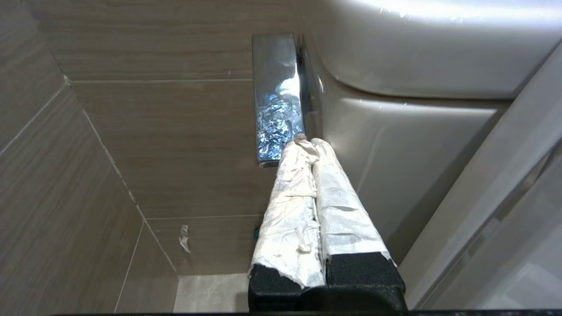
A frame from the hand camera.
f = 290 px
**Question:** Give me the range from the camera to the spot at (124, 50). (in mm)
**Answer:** 349

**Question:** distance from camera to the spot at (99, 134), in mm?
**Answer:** 431

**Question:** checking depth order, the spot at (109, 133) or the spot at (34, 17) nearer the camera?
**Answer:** spot at (34, 17)

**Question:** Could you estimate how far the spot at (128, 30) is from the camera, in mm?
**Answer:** 333

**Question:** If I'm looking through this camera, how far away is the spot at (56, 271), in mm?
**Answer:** 345

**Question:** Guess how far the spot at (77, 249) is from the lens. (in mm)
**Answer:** 383

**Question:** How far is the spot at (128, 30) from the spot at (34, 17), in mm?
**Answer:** 95

